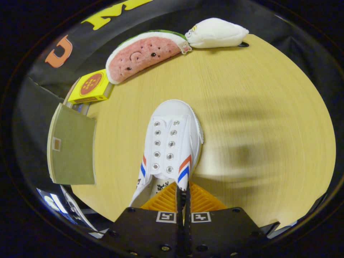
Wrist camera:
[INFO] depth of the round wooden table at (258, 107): 15.9 cm
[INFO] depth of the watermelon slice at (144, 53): 24.3 cm
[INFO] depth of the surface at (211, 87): 21.3 cm
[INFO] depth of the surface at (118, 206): 21.7 cm
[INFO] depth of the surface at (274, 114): 14.1 cm
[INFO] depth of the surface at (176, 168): 13.9 cm
